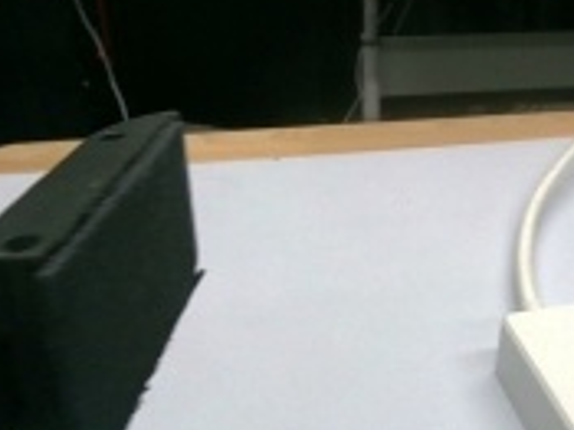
(1) which one closer to camera, pixel <191, 379> or pixel <388, 142>?
Solution: Of the two, pixel <191, 379> and pixel <388, 142>, the one nearest the camera is pixel <191, 379>.
(2) how far apart pixel <434, 205> and pixel <172, 27>
(Unit: cm)
Solution: The actual distance between pixel <434, 205> and pixel <172, 27> is close to 181.4 centimeters.
(3) distance camera pixel <552, 336>
(Unit: cm)
Solution: Seen from the camera, pixel <552, 336> lies at a depth of 22.8 centimeters.
(4) camera to pixel <434, 205> distance pls
(Unit: cm)
Solution: Pixel <434, 205> sits 36.9 centimeters from the camera.
(5) please estimate depth for pixel <329, 11>
(Unit: cm)
Solution: Along the camera's viewing axis, pixel <329, 11> is 195.8 centimeters out.
(6) For the log: distance between pixel <451, 293> and pixel <191, 379>? (Unit: cm)
Solution: The actual distance between pixel <451, 293> and pixel <191, 379> is close to 11.0 centimeters.
(7) Tell me how far into the scene pixel <172, 27> sits, measured from the camera. (Unit: cm)
Solution: Pixel <172, 27> is at a depth of 206.0 centimeters.
